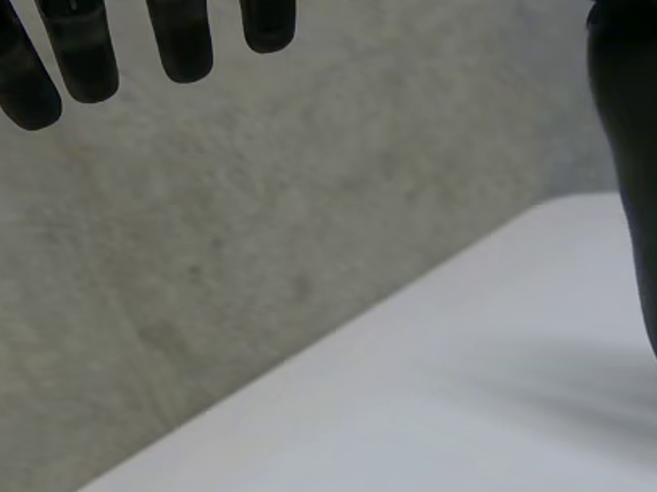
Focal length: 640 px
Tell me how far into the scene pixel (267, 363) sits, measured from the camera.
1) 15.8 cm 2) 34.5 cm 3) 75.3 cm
3) 75.3 cm
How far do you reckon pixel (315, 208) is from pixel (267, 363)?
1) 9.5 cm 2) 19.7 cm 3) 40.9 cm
2) 19.7 cm
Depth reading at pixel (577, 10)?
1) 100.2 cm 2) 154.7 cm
1) 100.2 cm
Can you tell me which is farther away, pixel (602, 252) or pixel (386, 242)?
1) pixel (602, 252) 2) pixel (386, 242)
2) pixel (386, 242)
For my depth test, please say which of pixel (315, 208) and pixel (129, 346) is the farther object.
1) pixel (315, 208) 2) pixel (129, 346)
1) pixel (315, 208)
